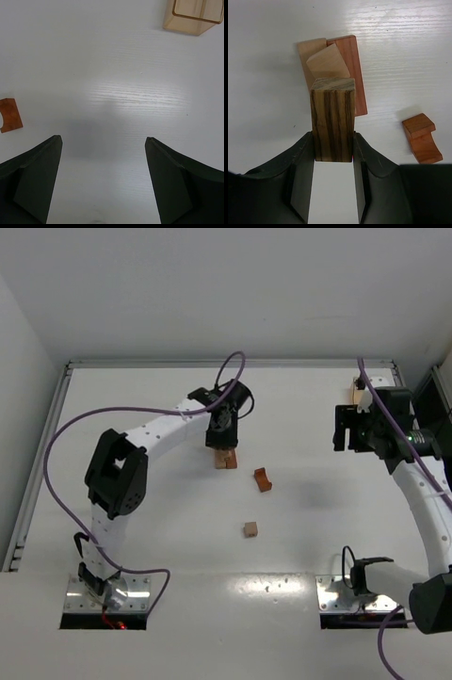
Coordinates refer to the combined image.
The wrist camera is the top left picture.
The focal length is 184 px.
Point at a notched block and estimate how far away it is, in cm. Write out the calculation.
Location: (7, 115)
Endpoints: (2, 98), (12, 130)
Size in the image = sqrt((12 - 2)^2 + (130 - 98)^2) = 34 px
Physical size: about 5.9 cm
Depth = focal length * physical size / size in the image = 184 * 5.9 / 34 = 31.9 cm
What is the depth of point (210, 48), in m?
0.347
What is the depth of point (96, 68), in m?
0.353
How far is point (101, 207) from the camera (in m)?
0.370
